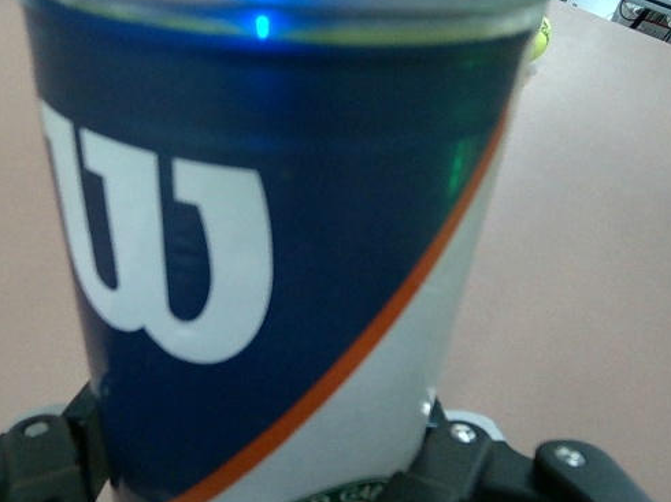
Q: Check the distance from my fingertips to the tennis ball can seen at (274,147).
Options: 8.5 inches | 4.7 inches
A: 4.7 inches
